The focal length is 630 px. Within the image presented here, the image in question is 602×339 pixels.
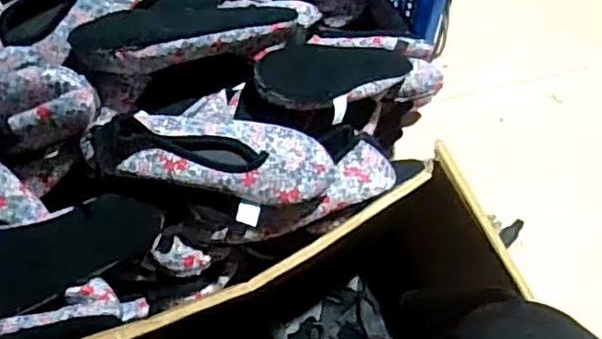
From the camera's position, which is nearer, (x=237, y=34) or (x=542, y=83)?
(x=237, y=34)

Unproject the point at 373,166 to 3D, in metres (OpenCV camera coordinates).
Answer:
(0.083, -0.004, 0.727)

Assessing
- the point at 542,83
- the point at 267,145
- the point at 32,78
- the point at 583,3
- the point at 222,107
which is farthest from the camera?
the point at 583,3

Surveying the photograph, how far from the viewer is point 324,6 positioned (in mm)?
1018

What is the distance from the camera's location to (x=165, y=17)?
0.686 meters

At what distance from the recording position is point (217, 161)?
64.2 cm

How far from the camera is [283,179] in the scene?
0.639 m

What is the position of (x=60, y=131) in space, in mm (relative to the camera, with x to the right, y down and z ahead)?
(-239, -37, 628)

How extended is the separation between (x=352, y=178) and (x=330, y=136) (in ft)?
0.239

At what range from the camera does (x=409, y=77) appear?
34.64 inches

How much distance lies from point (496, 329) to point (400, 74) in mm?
495

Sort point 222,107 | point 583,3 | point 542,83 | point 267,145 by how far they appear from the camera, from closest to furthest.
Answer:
1. point 267,145
2. point 222,107
3. point 542,83
4. point 583,3

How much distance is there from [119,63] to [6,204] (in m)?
0.188

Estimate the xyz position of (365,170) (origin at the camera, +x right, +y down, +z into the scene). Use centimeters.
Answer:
(7.4, 0.2, 72.2)

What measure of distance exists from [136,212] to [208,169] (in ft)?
0.355

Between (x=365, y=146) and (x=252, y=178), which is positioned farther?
(x=365, y=146)

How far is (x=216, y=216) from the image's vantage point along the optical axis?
26.58 inches

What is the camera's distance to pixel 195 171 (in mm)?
623

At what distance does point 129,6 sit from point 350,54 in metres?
0.292

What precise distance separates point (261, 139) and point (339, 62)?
191mm

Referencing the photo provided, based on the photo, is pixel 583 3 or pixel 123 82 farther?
pixel 583 3

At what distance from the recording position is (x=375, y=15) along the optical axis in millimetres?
1069

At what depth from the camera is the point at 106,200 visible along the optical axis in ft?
2.193
